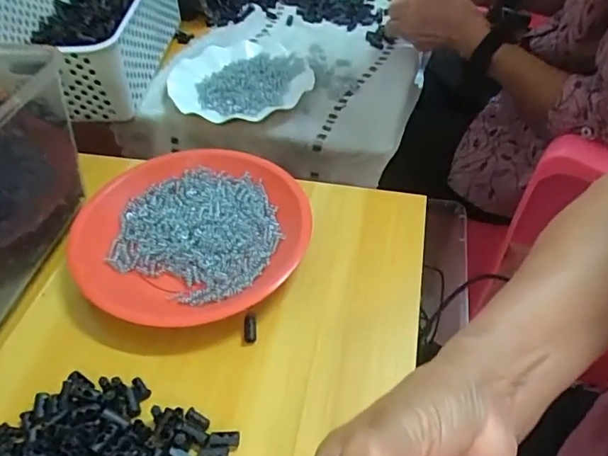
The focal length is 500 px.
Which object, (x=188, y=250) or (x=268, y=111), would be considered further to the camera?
(x=268, y=111)

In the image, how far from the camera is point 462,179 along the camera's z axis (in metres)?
0.681

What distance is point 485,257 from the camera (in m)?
0.755

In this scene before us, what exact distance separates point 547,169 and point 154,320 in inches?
17.86

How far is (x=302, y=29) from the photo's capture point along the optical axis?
2.550 feet

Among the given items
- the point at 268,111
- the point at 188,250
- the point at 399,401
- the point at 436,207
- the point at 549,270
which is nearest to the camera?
the point at 399,401

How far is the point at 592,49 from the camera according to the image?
0.553 m

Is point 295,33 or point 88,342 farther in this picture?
point 295,33

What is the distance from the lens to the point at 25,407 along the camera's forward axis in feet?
1.112

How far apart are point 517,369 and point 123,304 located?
0.269 m

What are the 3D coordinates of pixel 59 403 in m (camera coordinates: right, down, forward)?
(-0.163, 0.117, 0.333)

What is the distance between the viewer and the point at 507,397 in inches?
9.96

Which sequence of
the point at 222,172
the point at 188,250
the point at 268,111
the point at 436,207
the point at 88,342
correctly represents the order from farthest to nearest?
the point at 436,207 > the point at 268,111 > the point at 222,172 > the point at 188,250 > the point at 88,342

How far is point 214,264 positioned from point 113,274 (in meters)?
0.082

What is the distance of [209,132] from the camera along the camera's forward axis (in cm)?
62.0

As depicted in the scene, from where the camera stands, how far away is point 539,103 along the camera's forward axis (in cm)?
65.1

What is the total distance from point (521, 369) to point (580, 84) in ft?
1.387

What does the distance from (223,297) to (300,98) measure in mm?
330

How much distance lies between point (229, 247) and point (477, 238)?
464mm

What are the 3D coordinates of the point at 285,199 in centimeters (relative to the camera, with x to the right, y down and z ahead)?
(-1.6, -2.6, 44.6)

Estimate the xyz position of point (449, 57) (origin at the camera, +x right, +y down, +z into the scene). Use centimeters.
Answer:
(22.6, -26.6, 77.5)

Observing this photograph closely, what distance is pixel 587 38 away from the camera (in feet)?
1.793

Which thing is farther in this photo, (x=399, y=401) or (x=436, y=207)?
(x=436, y=207)
